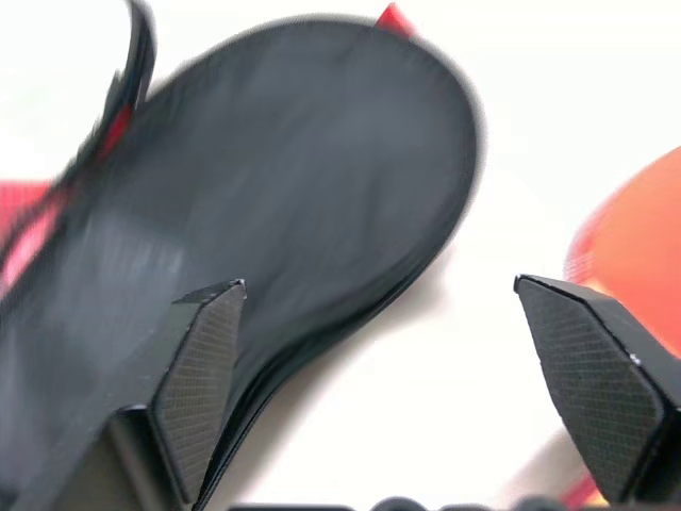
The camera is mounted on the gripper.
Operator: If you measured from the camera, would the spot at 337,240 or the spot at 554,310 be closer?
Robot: The spot at 554,310.
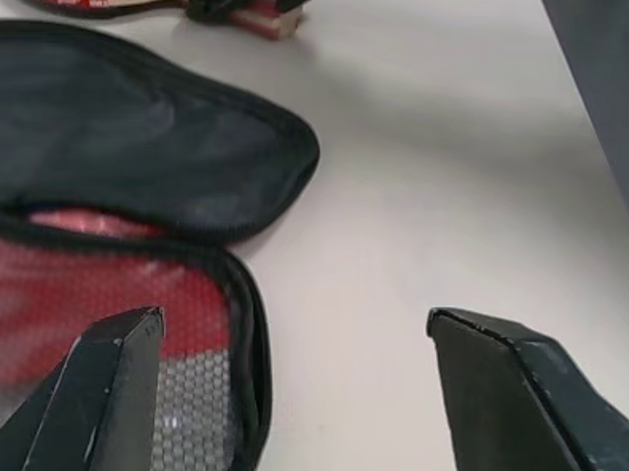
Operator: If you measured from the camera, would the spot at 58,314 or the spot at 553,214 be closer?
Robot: The spot at 58,314.
